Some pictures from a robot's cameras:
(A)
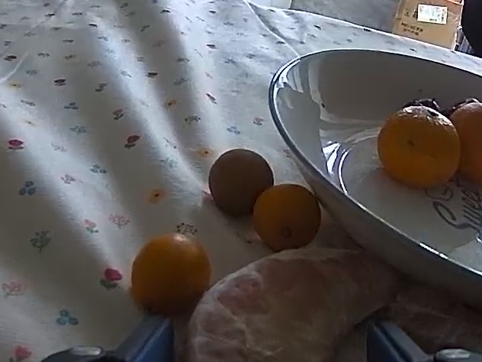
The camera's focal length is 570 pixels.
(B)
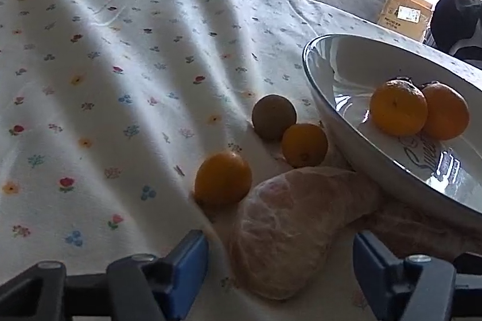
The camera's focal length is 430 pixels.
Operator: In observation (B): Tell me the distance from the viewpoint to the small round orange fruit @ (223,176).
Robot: 184 mm
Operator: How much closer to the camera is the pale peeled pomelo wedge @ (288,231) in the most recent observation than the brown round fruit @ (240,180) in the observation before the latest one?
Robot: 50 mm
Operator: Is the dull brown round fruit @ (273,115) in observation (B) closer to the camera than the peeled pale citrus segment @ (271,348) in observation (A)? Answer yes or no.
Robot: no
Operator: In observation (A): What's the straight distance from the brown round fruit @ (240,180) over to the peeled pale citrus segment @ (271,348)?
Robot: 84 mm
